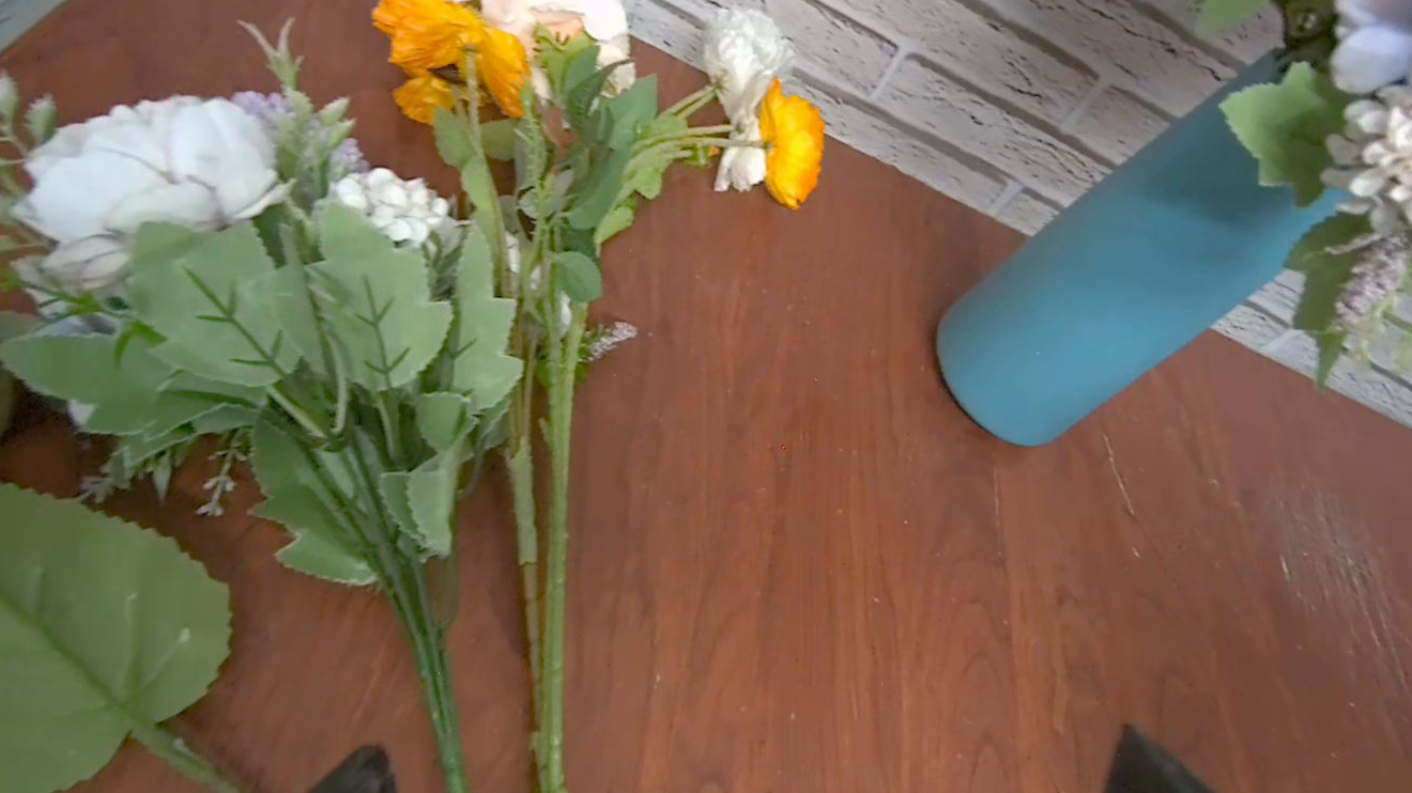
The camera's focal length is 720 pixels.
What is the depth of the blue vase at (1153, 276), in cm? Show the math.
Physical span ≈ 8.3 cm
Edge pixels: (1089, 193), (1198, 334)
Span in pixels = √((1198 - 1089)² + (334 - 193)²) = 178 px
Depth = focal length · physical span / span in pixels = 720 · 8.3 / 178 = 33.6 cm
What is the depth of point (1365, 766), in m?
0.43
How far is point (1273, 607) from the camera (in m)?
0.47
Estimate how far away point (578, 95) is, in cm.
34.8
